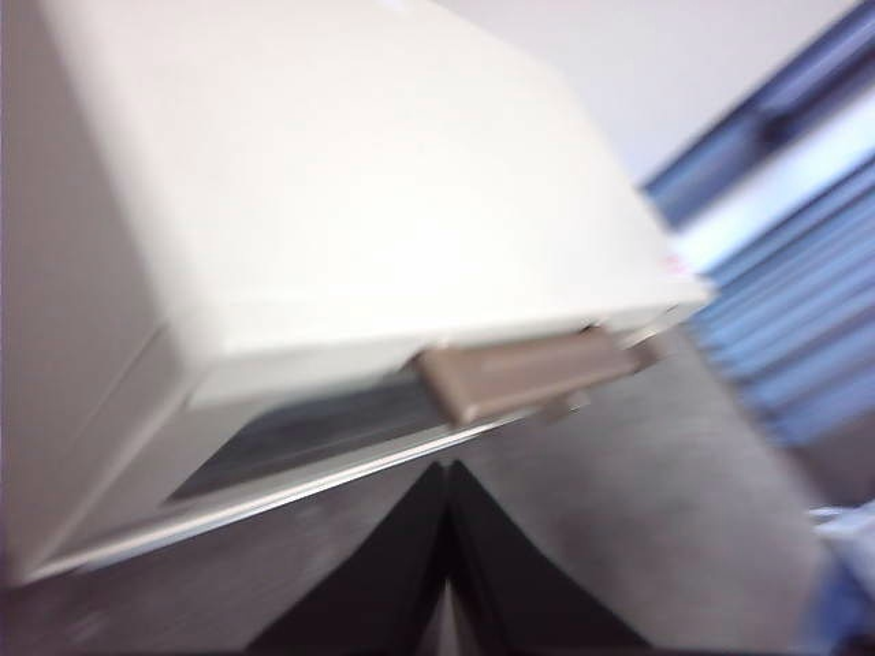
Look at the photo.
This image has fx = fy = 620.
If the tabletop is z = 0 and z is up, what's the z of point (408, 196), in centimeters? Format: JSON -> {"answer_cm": 0.0}
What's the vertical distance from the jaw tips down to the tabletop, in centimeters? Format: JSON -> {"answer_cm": 1.8}
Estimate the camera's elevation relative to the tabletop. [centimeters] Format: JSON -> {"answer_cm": 10.1}
